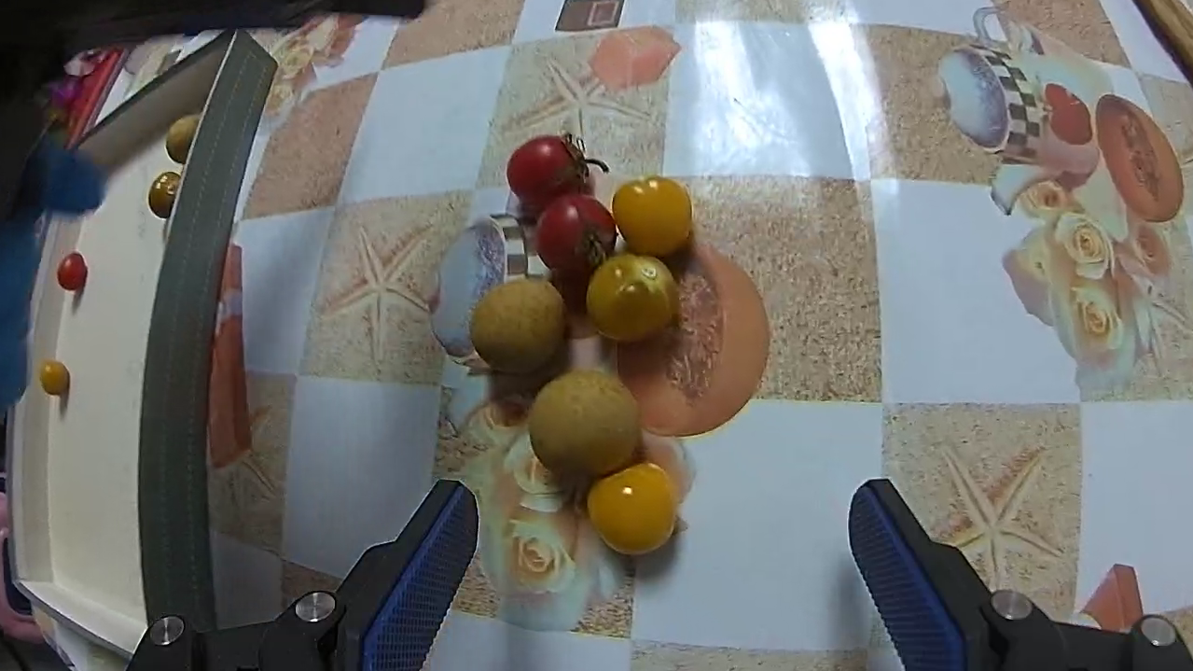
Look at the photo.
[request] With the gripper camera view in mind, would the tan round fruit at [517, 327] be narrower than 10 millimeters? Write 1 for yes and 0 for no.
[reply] 0
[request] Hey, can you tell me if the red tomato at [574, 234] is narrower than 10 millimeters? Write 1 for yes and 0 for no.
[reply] 0
